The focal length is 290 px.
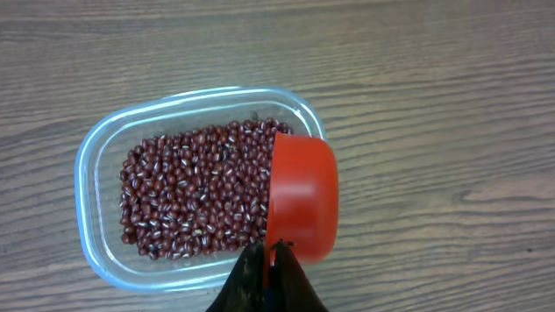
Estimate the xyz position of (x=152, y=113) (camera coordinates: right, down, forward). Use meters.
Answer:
(-0.079, -0.027, 0.178)

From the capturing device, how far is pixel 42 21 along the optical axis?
0.256 metres

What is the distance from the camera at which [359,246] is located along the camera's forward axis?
0.248 meters

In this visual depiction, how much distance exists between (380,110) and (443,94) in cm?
6.9

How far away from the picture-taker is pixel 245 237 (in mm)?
198

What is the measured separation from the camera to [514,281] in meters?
0.256

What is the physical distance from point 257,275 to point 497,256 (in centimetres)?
28.5

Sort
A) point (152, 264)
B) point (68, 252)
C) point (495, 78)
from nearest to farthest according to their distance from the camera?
point (152, 264), point (68, 252), point (495, 78)

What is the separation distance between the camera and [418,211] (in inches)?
10.16

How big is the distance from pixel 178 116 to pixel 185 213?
0.066 meters

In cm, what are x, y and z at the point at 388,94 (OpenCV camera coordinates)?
(10.7, -5.9, 27.4)

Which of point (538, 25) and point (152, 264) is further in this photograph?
point (538, 25)

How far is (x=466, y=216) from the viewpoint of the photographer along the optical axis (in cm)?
26.2

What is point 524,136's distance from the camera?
0.280 metres

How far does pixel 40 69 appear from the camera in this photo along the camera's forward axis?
0.249 m

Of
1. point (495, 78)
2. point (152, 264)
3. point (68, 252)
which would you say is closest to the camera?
point (152, 264)

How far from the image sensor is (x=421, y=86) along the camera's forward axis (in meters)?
0.278

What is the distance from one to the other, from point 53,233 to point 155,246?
0.357 feet

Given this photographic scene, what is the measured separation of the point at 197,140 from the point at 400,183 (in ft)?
0.598

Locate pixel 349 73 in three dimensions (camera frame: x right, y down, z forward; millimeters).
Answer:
(69, -80, 274)

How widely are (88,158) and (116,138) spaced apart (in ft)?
0.062

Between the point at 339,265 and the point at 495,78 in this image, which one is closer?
the point at 339,265
